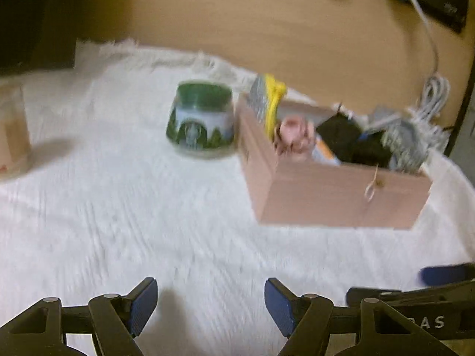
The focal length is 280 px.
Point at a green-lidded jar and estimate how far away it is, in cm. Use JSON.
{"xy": [202, 116], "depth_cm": 29.0}
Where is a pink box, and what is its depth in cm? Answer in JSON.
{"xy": [288, 191], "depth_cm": 22.4}
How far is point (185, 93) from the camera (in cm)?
28.9
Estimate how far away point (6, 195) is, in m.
0.232
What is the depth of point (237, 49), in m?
0.404
